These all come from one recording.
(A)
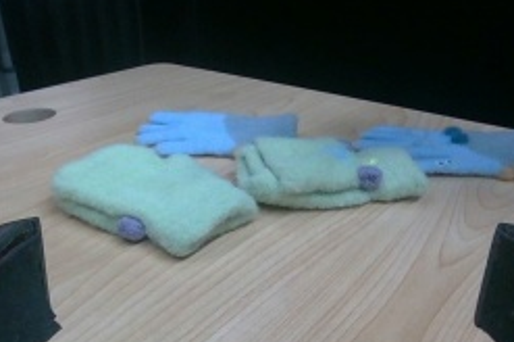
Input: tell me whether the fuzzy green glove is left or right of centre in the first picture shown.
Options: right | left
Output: left
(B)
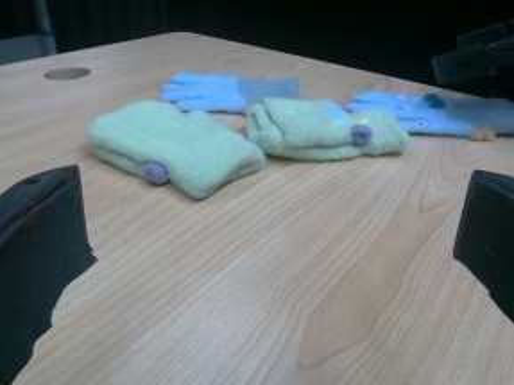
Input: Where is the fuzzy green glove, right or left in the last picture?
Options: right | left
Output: left
